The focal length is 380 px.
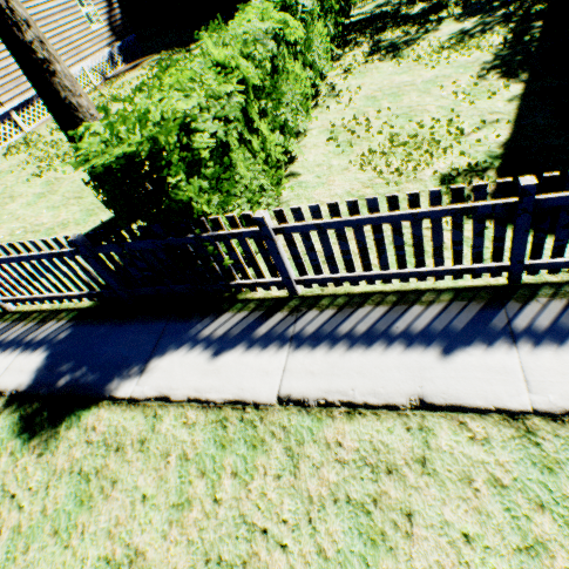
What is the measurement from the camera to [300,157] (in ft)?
24.1

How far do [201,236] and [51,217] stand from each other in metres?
6.39

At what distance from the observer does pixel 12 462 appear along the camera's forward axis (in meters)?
4.31

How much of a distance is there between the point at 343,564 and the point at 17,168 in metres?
14.5

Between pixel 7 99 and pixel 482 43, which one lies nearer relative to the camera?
pixel 482 43

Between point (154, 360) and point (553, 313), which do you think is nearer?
point (553, 313)

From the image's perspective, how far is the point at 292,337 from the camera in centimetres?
423

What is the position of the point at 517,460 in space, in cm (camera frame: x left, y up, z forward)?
(-175, -131, 273)

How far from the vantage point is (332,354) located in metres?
3.90

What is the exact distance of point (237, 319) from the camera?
469cm

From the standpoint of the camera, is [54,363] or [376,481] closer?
[376,481]

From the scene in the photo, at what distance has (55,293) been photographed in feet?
19.8

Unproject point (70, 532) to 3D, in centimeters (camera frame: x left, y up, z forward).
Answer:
(184, -215, 356)

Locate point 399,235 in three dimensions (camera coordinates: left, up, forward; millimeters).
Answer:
(-1200, 513, 3771)

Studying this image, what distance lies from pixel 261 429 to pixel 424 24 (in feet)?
42.4

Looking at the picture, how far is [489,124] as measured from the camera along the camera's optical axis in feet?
20.0

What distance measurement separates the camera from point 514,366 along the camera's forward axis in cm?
319

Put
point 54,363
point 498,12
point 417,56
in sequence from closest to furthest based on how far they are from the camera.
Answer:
point 54,363, point 417,56, point 498,12

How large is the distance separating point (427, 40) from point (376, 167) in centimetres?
645

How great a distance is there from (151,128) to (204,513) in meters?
3.36

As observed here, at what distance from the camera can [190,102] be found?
3874mm

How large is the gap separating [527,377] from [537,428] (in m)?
0.45

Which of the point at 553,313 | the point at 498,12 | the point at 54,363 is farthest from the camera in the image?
the point at 498,12
